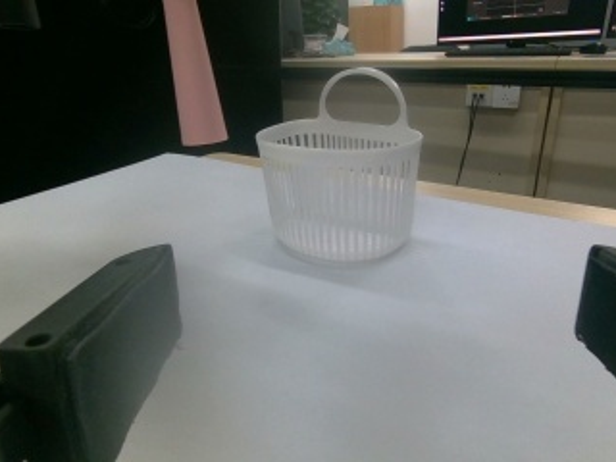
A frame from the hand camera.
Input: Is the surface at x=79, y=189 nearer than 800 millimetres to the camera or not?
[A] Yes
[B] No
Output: A
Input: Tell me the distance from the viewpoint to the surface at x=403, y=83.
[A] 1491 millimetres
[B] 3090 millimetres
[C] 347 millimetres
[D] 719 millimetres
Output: A
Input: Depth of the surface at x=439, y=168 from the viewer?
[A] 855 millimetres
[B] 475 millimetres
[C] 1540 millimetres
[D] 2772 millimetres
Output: C
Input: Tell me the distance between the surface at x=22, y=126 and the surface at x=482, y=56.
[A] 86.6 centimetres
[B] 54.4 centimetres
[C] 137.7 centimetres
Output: C
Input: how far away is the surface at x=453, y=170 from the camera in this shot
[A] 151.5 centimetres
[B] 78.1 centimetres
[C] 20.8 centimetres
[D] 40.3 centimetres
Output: A
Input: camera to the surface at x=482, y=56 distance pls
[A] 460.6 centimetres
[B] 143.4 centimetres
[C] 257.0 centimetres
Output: B
